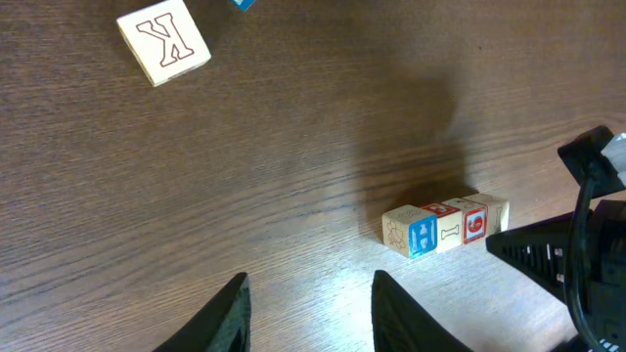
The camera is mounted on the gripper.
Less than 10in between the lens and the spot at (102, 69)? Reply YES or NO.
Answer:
YES
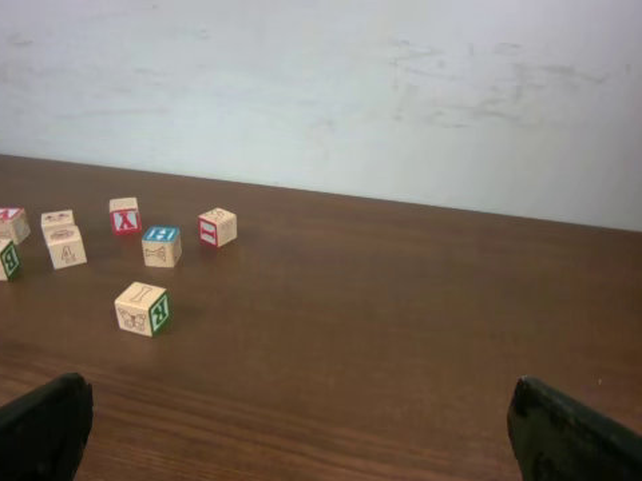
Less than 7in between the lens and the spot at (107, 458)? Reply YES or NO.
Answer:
NO
